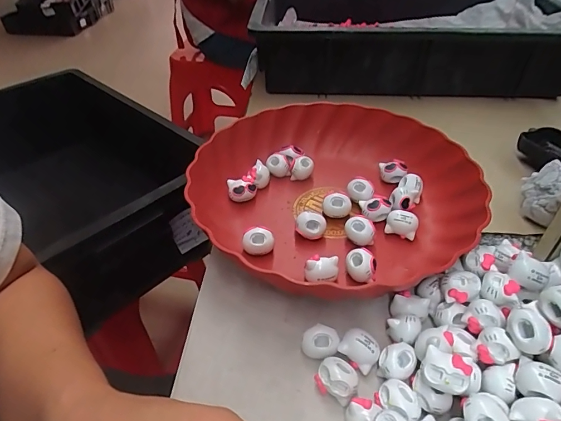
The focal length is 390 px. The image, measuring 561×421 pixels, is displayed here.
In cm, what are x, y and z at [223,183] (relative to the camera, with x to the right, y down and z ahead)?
(-5.4, -2.6, 36.7)

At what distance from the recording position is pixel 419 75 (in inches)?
19.94

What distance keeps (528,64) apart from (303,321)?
1.497 feet

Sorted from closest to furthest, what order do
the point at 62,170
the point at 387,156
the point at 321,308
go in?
the point at 321,308 < the point at 387,156 < the point at 62,170

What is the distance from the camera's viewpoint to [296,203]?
1.211ft

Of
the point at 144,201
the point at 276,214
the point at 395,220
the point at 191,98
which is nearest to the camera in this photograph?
the point at 395,220

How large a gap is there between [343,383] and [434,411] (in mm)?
53

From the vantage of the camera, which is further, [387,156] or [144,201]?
[144,201]

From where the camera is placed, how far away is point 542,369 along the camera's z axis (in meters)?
0.213

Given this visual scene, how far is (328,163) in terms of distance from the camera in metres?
0.432

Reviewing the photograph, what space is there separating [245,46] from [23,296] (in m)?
0.978

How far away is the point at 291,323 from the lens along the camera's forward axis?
0.909ft

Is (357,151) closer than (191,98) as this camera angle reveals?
Yes

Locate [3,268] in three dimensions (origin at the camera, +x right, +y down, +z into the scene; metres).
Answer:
(-0.194, 0.041, 0.273)

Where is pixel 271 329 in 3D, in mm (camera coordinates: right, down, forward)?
(-7, 84, 274)

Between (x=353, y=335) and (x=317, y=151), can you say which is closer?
(x=353, y=335)

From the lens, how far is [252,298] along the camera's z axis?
0.964ft

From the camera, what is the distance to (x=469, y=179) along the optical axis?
334 mm

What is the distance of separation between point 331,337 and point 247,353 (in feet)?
0.192

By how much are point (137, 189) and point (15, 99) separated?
31.7cm

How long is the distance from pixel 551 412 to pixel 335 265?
0.150m

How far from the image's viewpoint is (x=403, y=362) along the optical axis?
0.802ft

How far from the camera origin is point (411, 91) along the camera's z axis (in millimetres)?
533
